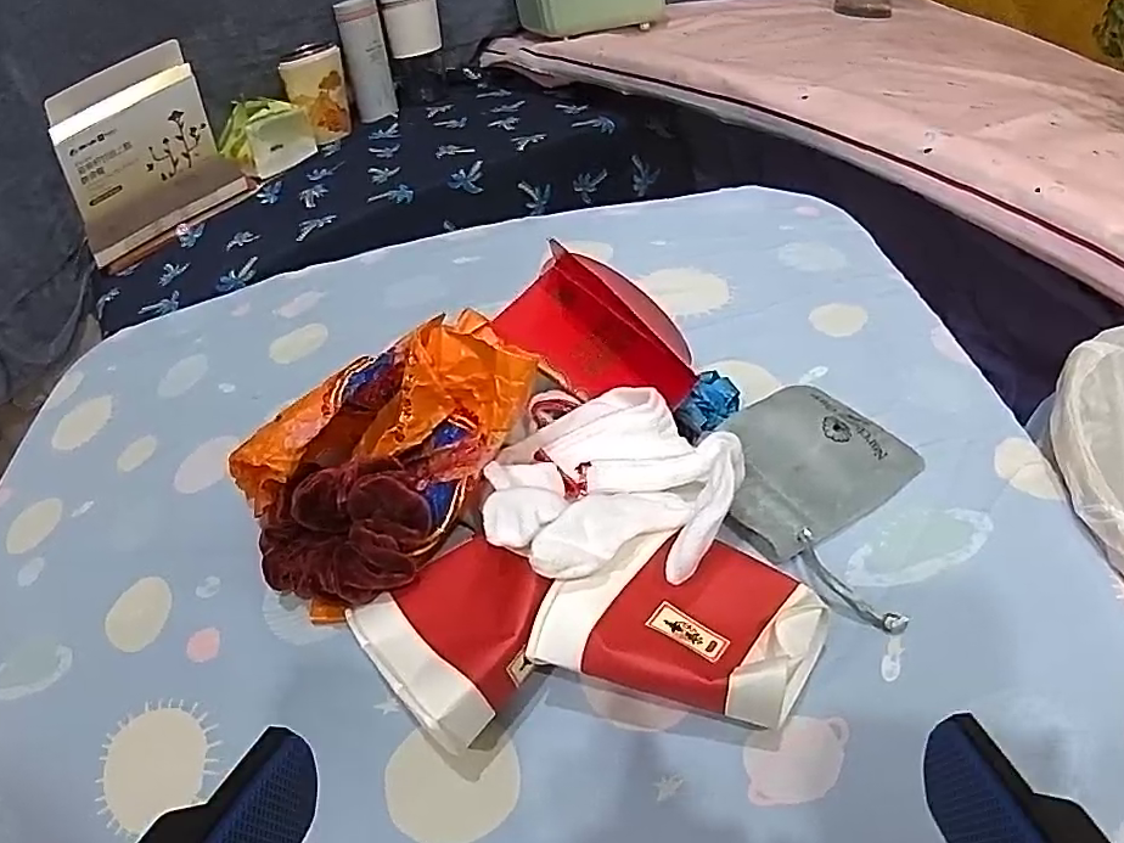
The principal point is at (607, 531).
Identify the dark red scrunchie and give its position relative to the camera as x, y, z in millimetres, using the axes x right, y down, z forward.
(-107, 16, 285)

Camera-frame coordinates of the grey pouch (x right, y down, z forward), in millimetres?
(92, -15, 327)

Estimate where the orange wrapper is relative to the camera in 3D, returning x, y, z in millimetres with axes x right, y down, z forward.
(-101, -38, 332)

